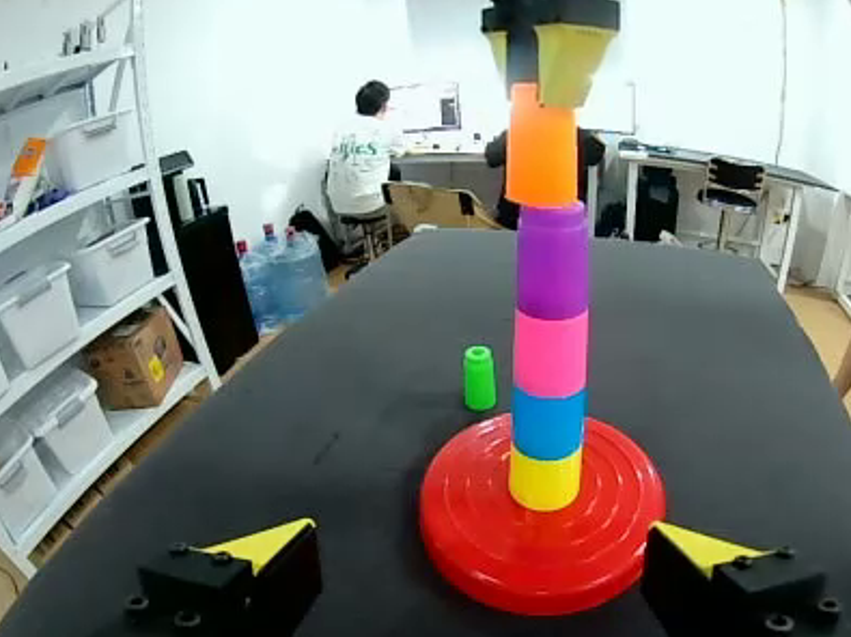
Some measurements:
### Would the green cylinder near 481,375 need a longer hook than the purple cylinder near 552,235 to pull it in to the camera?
Yes.

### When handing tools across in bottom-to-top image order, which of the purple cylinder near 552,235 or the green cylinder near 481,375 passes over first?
The green cylinder.

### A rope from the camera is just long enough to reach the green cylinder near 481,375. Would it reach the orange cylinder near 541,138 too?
Yes.

